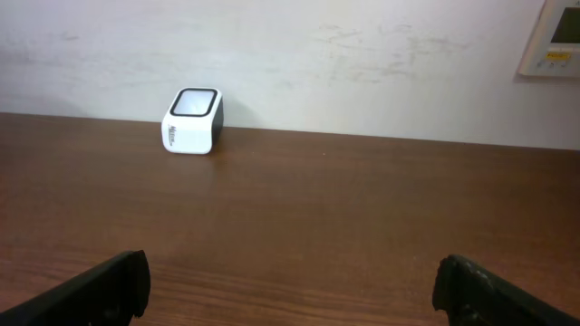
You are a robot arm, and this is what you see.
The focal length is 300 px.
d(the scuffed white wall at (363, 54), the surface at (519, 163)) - 34.8 cm.
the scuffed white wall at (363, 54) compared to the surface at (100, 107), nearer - The scuffed white wall at (363, 54).
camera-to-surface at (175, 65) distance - 60.1 cm.
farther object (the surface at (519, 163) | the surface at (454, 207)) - The surface at (519, 163).
